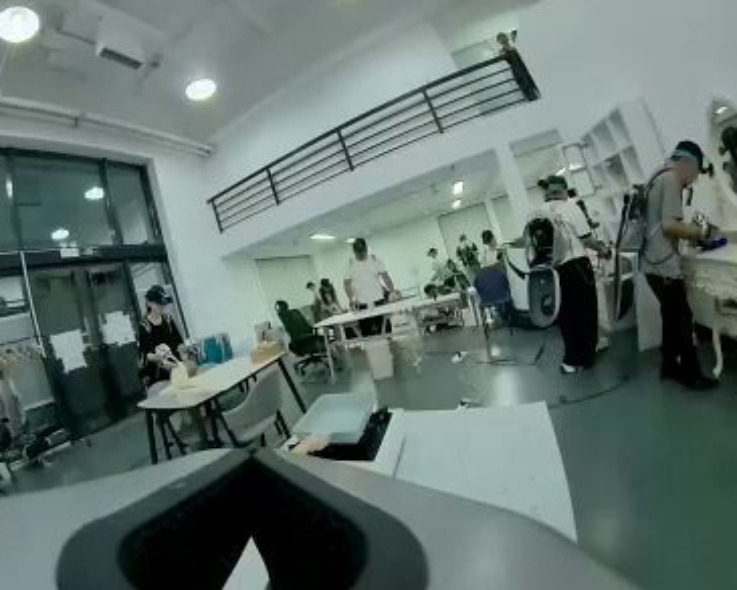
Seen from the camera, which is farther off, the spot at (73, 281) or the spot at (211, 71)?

spot at (211, 71)

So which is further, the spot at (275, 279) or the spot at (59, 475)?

spot at (275, 279)

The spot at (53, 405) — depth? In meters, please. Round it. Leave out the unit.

2.5

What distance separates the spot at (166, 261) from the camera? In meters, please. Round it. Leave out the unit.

5.1

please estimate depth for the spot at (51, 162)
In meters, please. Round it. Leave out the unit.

3.1

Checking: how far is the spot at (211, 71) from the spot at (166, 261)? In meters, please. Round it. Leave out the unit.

4.0

